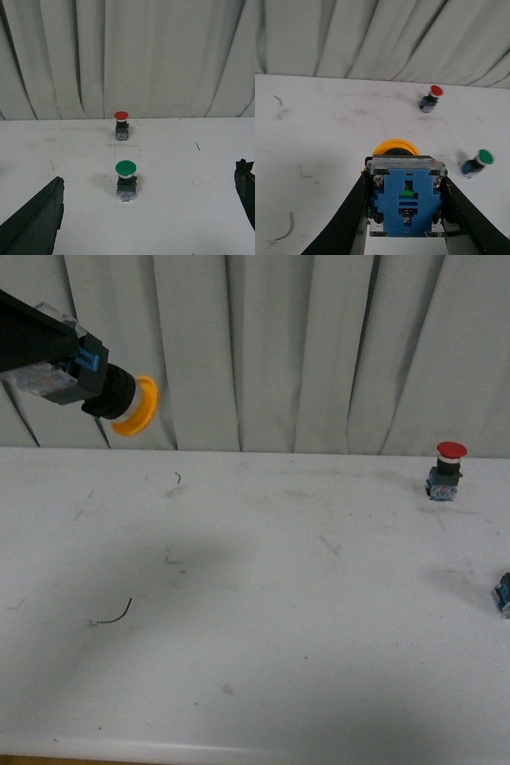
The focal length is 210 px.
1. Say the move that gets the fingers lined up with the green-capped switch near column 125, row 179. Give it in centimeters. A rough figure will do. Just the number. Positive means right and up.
[-1, -20]
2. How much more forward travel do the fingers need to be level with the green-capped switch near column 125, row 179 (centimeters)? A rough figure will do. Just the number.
21
